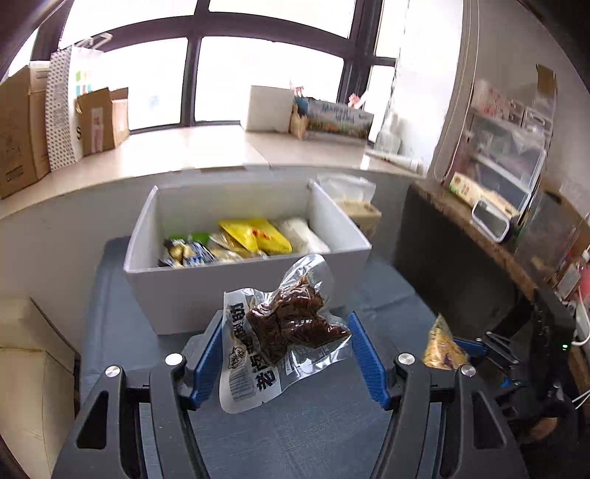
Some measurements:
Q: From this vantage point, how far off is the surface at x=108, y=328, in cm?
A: Somewhere near 23.8 centimetres.
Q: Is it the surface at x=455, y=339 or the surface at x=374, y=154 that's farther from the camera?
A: The surface at x=374, y=154 is farther.
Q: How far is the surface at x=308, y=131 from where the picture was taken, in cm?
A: Maybe 70.8 centimetres.
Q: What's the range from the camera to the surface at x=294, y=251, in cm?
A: That's 36.5 centimetres.
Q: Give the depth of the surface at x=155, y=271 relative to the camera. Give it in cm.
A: It's 19.1 centimetres away.
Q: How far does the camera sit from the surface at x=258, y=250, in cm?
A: 31.2 centimetres or so.
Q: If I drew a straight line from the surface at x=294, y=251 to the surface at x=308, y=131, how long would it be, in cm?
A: My estimate is 55.0 centimetres.
